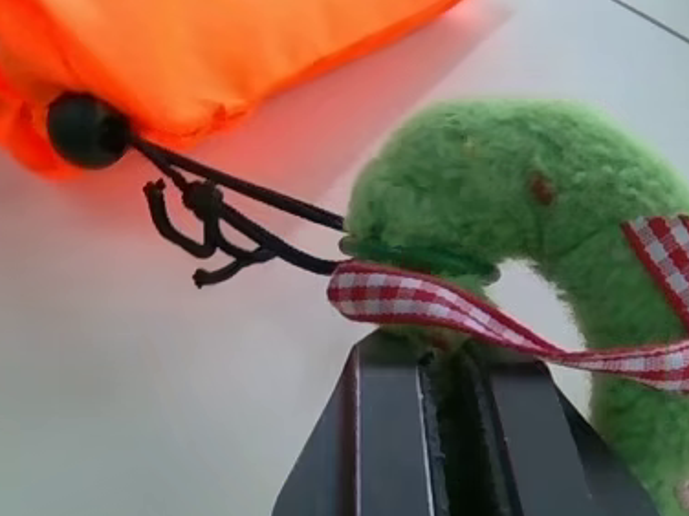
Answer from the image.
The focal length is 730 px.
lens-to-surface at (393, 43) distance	258 millimetres.
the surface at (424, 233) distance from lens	95 millimetres.
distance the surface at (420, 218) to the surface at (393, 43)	178 millimetres.
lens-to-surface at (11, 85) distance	174 millimetres.
